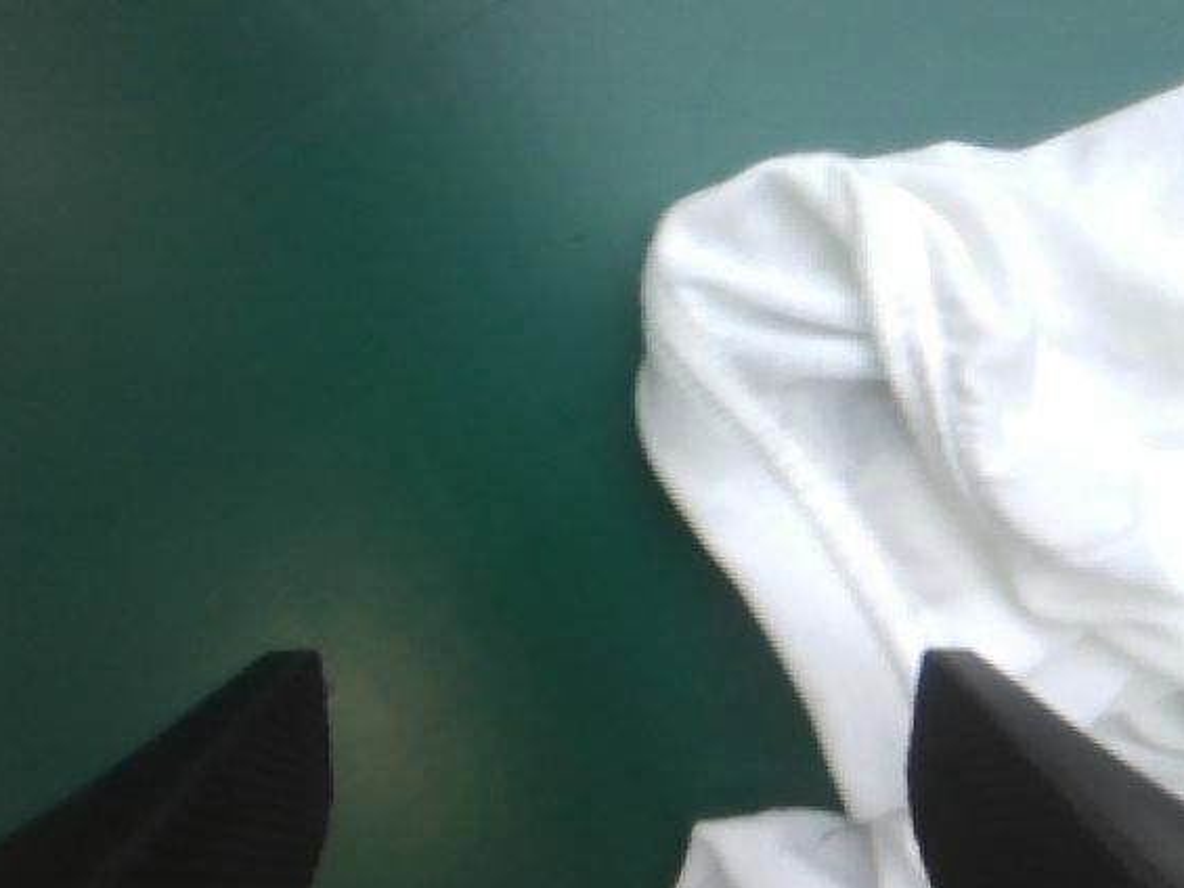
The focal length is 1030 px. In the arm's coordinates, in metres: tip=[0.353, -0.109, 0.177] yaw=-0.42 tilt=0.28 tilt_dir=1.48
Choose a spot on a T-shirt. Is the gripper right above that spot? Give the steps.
T-shirt: pixel (1044, 378)
Where the gripper would land: (665, 559)
Gap right in the image ≈ 0.072 m
Gap up in the image ≈ 0.035 m
Image right, in the arm's axes = (cos(yaw), sin(yaw)) = (cos(-0.42), sin(-0.42)) = (0.913, -0.408)
Image up, in the arm's axes = (-sin(yaw), cos(yaw)) = (0.408, 0.913)
Move = gap right · image right + gap up · image up = 0.072 · (0.913, -0.408) + 0.035 · (0.408, 0.913) = (0.080, 0.003) m
New position = tip + move = (0.353, -0.109) + (0.080, 0.003) = (0.433, -0.106) m
Length of the move = √(0.080² + 0.003²) = 0.080 m
Lined up (within 0.02 m)? 0.080 ≥ 0.02, so no
